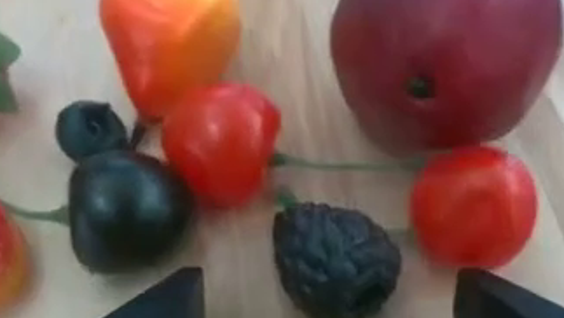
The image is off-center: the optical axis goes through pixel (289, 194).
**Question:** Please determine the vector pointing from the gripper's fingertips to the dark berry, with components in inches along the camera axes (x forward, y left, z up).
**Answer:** (-0.1, 0.0, 0.3)

